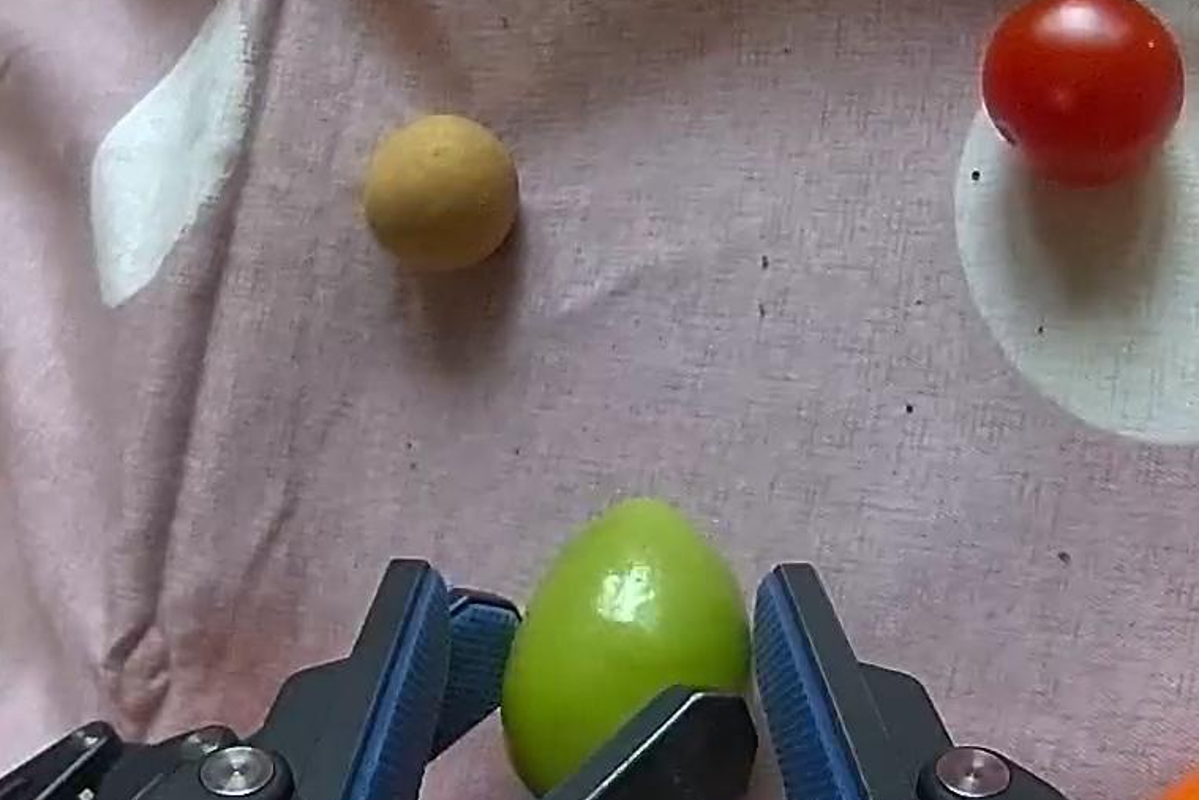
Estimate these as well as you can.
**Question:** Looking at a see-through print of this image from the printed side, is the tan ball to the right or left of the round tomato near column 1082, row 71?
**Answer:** left

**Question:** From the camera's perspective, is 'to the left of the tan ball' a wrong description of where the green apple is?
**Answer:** yes

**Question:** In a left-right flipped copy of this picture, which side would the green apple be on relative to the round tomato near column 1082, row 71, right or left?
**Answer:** right

